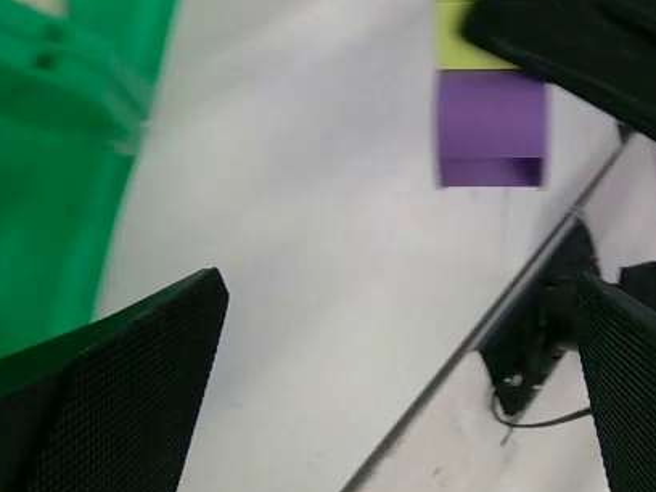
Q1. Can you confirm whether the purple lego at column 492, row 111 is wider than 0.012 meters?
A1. Yes.

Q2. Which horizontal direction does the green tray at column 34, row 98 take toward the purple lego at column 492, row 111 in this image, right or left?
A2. Right.

